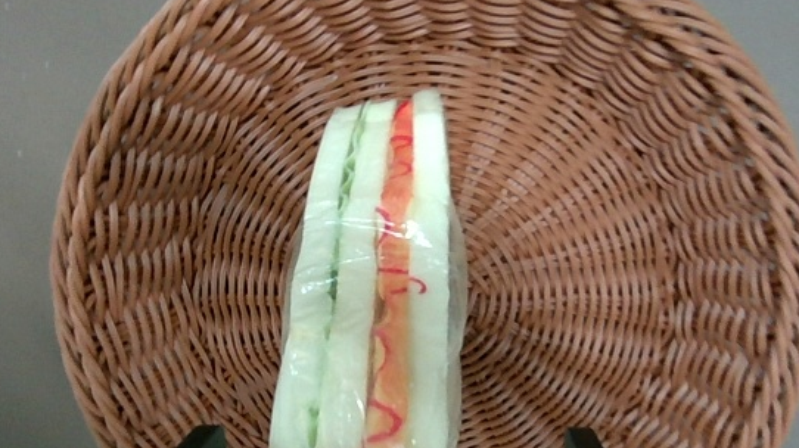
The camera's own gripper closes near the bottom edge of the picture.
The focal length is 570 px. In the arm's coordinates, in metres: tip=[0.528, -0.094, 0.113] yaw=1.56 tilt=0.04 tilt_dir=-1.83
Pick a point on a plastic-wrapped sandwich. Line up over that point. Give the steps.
Plastic-wrapped sandwich: pixel (372, 336)
Spot straight below the gripper: (399, 436)
Offset right in the picture ≈ -0.008 m
Offset up in the picture ≈ 0.028 m
Picture right, in the arm's axes = (cos(yaw), sin(yaw)) = (cos(1.56), sin(1.56)) = (0.011, 1.000)
Picture up, in the arm's axes = (-sin(yaw), cos(yaw)) = (-1.000, 0.011)
Move = offset right · picture right + offset up · picture up = -0.008 · (0.011, 1.000) + 0.028 · (-1.000, 0.011) = (-0.028, -0.008) m
Goal = tip + move = (0.528, -0.094) + (-0.028, -0.008) = (0.500, -0.102) m
Distance to move = √((-0.028)² + (-0.008)²) = 0.029 m
Lined up to begin with (within 0.02 m)? 0.029 ≥ 0.02, so no
